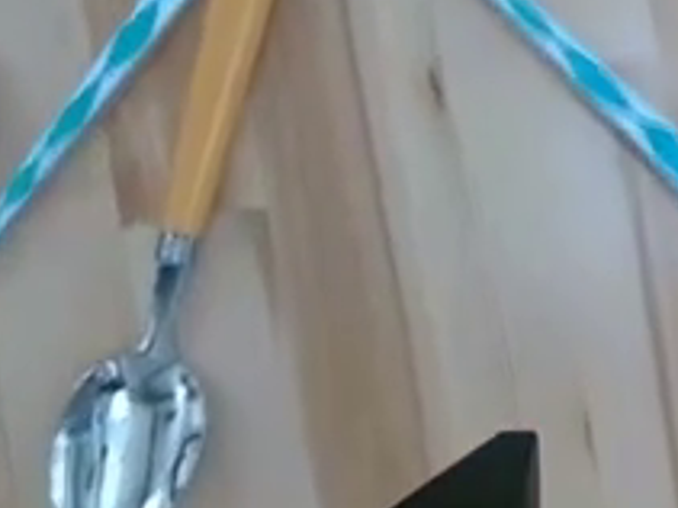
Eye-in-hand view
How far into the scene is the spot at pixel (252,75), counting from the camera, in centimetres?
34 cm.
Compute the depth of the spot at pixel (200,442) in camera coordinates. (in centimetres)
33 cm.
camera to the spot at pixel (136,442) distance pls
(in centimetres)
32 cm.
